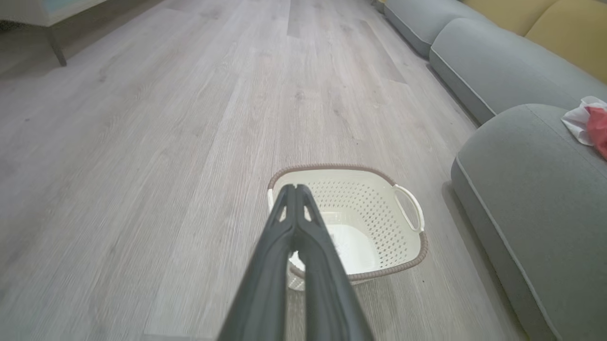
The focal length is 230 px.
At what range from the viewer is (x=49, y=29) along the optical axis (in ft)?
2.309

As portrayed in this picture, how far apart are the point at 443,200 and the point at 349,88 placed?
68.9 cm

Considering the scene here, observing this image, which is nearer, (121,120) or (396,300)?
(396,300)

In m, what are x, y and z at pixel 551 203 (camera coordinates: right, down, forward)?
(0.520, 0.085, 0.456)

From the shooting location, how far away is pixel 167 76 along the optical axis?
90.1 centimetres

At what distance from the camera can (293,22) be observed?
1.740m

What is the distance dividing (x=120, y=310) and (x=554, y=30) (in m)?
2.501

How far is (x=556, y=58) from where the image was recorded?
108.7cm

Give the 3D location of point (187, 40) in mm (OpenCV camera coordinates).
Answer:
(-571, -615, 1144)

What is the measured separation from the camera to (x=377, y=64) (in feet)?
4.963

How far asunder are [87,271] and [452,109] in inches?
63.08

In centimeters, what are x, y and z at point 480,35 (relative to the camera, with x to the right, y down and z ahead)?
(100.8, -72.0, 126.0)

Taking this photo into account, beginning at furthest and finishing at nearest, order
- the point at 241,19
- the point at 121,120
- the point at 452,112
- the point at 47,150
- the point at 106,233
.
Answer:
the point at 241,19 > the point at 452,112 > the point at 121,120 > the point at 47,150 > the point at 106,233

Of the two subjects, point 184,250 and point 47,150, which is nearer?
point 184,250

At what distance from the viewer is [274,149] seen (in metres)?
0.753

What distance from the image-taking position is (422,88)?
1.400 meters

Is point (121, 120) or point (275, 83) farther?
point (275, 83)

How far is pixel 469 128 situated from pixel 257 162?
1110 millimetres

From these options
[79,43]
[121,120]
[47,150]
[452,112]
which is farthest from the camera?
[452,112]

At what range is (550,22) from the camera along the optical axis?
143.4 cm

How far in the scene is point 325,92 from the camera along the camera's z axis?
3.567ft

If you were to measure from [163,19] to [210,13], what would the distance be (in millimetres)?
324

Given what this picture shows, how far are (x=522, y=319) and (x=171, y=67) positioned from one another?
53.29 inches
